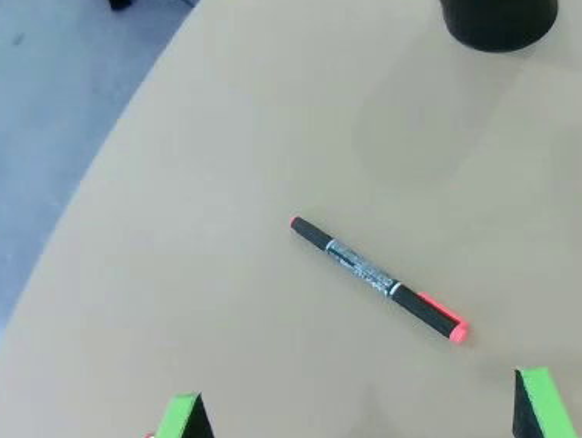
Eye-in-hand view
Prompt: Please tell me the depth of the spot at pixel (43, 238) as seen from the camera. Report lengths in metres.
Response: approximately 1.973 metres

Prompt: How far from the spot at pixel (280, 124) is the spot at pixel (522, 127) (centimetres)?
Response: approximately 17.2 centimetres

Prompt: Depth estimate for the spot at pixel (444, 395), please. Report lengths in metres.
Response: approximately 0.294 metres

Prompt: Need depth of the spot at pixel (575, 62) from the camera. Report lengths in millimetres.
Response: approximately 320 millimetres

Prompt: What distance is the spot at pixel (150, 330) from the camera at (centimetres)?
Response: approximately 40.0 centimetres

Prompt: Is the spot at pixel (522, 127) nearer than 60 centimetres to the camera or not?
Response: yes

